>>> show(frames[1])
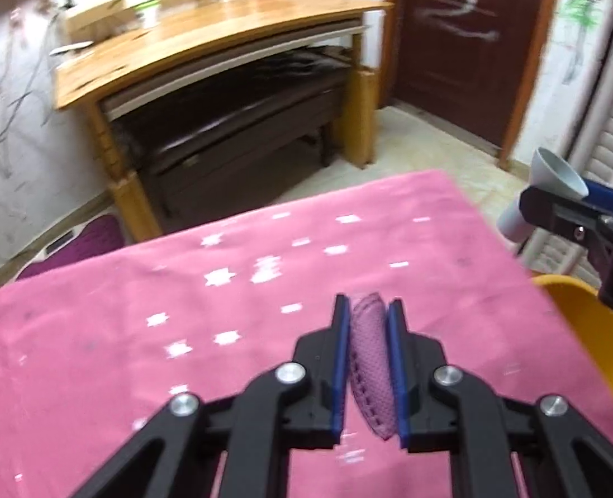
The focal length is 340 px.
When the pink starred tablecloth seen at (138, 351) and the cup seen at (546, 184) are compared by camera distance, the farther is the pink starred tablecloth.
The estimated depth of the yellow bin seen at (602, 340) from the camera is 0.317 metres.
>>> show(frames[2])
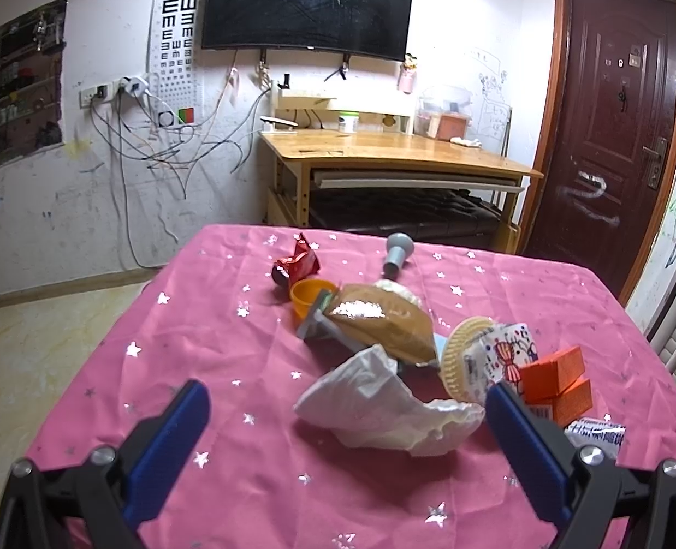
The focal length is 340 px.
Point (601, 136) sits 1.297 metres from the camera.
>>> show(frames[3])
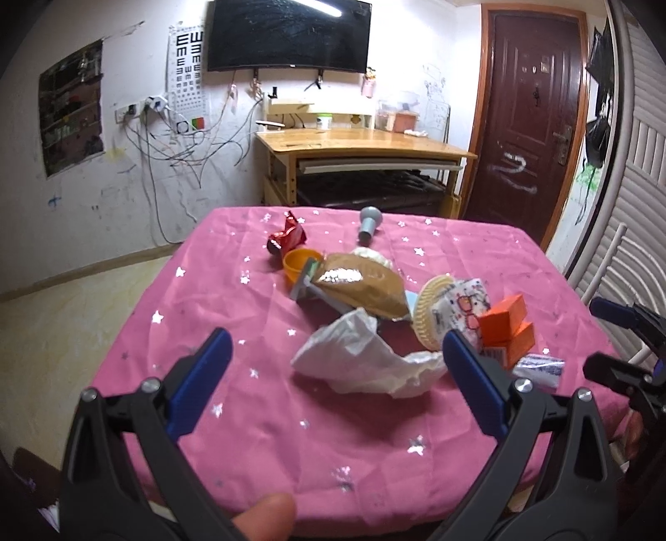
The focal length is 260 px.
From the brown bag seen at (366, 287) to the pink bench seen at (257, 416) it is 0.118 metres.
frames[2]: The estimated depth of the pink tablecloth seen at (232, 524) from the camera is 0.129 metres.
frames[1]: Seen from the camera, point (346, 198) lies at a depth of 0.295 metres.
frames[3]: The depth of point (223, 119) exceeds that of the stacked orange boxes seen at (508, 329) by 1.042 metres.
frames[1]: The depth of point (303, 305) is 0.233 metres.
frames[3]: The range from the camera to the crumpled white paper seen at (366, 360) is 0.140 metres.
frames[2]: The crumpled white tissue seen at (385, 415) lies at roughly 0.158 metres from the camera.
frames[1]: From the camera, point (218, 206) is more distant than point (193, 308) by 1.160 metres.
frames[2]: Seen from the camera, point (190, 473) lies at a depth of 0.151 metres.
